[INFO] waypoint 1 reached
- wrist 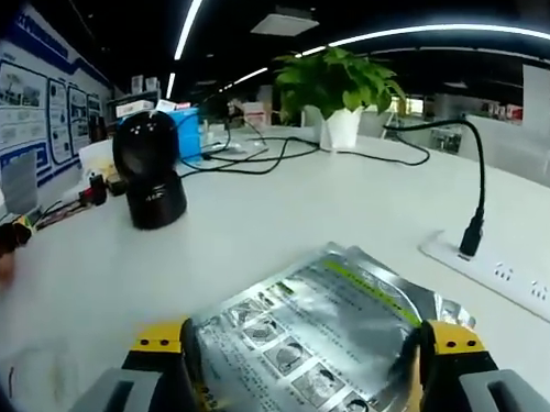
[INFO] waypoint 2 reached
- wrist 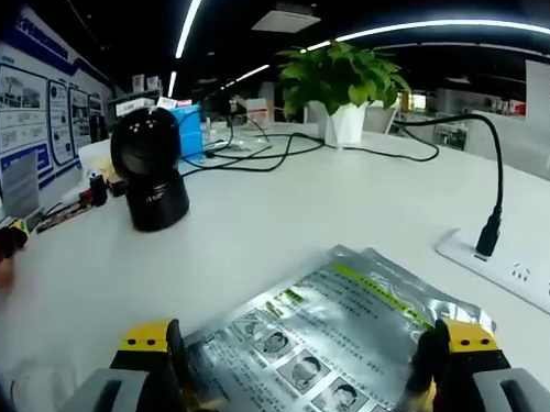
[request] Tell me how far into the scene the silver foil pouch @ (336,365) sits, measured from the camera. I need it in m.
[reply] 0.089 meters
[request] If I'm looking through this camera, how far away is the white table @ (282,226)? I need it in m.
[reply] 0.227 meters
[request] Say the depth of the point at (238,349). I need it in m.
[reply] 0.105 meters
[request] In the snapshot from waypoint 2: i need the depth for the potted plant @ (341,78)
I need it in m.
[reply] 0.505 meters
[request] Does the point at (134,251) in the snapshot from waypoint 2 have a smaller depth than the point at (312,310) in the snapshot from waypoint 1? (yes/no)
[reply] no
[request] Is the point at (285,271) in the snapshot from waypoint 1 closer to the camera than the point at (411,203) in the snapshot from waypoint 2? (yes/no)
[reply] yes
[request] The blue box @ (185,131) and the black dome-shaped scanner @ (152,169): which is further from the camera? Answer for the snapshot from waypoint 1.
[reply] the blue box
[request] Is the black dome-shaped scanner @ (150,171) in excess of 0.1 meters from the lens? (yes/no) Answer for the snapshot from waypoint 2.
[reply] yes
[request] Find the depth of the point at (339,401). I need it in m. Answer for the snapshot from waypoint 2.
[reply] 0.071 meters
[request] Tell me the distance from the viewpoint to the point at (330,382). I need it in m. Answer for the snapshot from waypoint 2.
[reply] 0.081 meters
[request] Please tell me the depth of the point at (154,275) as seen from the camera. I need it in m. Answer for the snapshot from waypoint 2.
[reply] 0.174 meters
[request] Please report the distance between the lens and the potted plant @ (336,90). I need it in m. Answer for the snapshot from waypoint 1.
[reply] 0.536 meters
